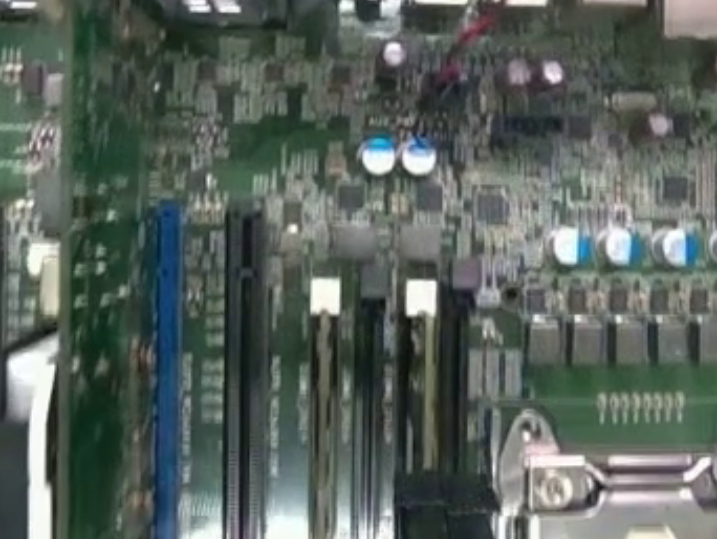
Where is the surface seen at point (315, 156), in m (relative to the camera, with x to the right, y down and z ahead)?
(-0.010, -0.027, 0.197)

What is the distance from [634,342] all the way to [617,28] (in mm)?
75

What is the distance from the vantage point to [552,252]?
0.195 meters

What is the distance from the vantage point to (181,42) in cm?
19.4

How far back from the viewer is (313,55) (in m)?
0.195

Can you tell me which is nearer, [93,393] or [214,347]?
[93,393]

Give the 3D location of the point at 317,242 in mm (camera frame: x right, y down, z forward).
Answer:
(-10, -7, 198)

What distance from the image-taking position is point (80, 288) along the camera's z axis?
0.132 metres

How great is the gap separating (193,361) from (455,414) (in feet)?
0.208

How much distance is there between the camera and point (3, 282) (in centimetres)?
19.6

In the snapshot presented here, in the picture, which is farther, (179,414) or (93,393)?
(179,414)

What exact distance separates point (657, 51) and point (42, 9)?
13.3cm

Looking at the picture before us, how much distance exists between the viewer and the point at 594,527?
0.200m

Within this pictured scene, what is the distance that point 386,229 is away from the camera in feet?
0.651

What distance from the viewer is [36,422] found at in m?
0.130

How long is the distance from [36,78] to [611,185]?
13.9 centimetres

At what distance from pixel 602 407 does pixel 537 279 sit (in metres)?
0.035

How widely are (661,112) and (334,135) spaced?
81 mm

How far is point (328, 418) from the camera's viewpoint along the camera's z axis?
0.655 ft

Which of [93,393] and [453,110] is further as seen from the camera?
[453,110]

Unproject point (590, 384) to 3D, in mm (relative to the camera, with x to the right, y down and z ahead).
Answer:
(57, 28, 203)
